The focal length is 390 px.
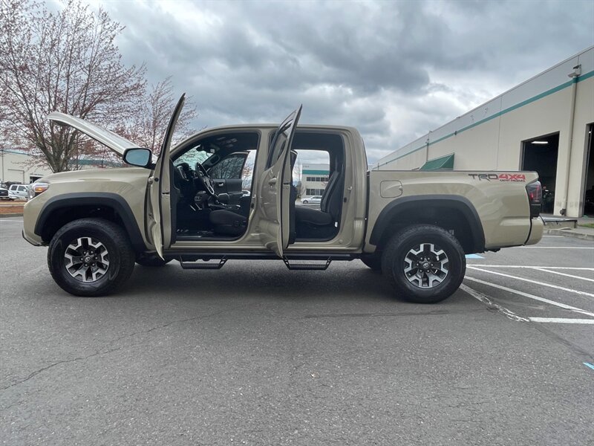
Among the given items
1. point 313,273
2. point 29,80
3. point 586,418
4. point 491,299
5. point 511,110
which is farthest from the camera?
point 511,110

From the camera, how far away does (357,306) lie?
4.41m

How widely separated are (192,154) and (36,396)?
3.26 metres

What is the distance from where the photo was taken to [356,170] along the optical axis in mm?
4570

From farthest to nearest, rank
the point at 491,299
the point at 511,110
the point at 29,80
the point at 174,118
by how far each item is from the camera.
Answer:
the point at 511,110, the point at 29,80, the point at 491,299, the point at 174,118

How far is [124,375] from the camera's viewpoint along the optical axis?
273 centimetres

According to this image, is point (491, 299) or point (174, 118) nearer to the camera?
point (174, 118)

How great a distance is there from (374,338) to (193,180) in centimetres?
320

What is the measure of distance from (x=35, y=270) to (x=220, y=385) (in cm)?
470

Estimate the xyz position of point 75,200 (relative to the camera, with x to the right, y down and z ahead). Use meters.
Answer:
(-2.47, -0.25, 4.40)

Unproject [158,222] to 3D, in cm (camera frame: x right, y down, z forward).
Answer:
(-148, 0, 423)

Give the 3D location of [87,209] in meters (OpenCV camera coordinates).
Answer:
(-2.47, -0.15, 4.66)

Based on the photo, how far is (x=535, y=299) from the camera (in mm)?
4957

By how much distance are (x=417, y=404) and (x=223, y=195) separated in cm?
413

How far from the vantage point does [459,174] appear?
4.55 metres

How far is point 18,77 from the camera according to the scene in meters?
15.4

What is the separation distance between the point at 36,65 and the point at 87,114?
2.51 m

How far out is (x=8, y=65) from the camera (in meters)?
15.2

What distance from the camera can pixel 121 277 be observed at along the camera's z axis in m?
4.47

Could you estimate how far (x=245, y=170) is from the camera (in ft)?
19.5

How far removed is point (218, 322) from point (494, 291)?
372cm

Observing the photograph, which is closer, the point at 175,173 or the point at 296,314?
the point at 296,314

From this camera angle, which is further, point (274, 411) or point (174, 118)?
point (174, 118)
